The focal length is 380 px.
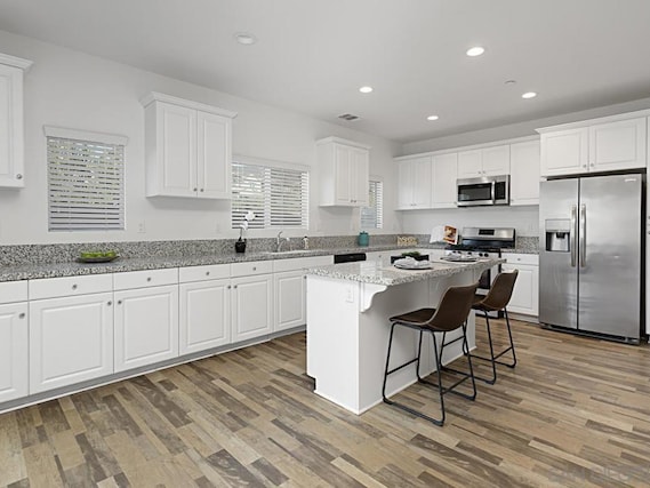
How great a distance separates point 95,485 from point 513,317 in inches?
194

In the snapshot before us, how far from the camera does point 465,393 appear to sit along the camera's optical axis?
2.85m

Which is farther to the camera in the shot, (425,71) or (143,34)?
(425,71)

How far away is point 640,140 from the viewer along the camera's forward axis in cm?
405

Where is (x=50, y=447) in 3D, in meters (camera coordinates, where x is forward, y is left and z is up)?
(2.17, 1.54, -1.14)

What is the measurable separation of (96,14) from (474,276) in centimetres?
377

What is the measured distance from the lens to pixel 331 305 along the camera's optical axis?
276cm

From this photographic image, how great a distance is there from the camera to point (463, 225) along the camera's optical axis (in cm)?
609

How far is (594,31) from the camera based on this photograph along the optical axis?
2.90 meters

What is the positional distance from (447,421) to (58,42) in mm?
4146

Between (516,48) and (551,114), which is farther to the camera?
(551,114)

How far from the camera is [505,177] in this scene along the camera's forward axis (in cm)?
531

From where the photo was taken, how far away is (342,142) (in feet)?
17.4

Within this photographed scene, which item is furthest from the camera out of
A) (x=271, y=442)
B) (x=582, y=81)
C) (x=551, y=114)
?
(x=551, y=114)

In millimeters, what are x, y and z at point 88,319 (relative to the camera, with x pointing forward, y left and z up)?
(2831, 1734, -554)

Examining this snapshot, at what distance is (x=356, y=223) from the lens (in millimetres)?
6018

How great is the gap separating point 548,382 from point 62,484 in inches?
130

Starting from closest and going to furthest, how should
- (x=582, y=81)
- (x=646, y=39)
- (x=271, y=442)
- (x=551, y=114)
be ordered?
(x=271, y=442)
(x=646, y=39)
(x=582, y=81)
(x=551, y=114)

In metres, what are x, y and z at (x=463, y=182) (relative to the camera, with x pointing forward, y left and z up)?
(5.74, -2.08, 0.93)

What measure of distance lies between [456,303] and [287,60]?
2.58 metres

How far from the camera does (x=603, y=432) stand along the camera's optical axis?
2312mm

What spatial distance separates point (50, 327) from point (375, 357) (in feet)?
7.42

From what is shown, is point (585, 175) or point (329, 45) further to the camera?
point (585, 175)
